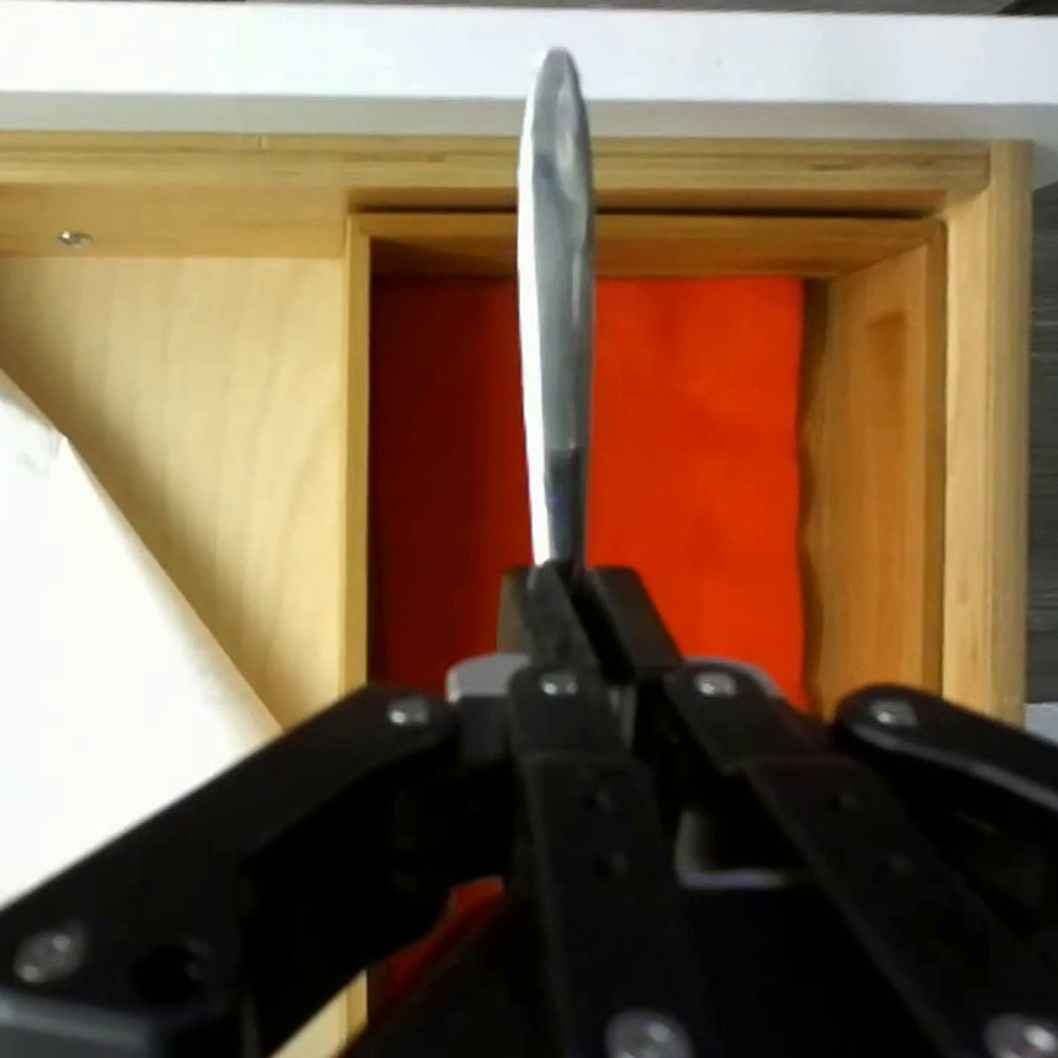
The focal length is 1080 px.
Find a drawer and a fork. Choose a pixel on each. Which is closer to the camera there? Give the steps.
Drawer: at (988, 443), depth: about 25.9 cm
Fork: at (557, 296), depth: about 15.9 cm
Compare the depths: 15.9 < 25.9
Closer to the camera: fork
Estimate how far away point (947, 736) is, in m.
0.116
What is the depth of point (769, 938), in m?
0.090
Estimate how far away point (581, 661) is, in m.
0.136
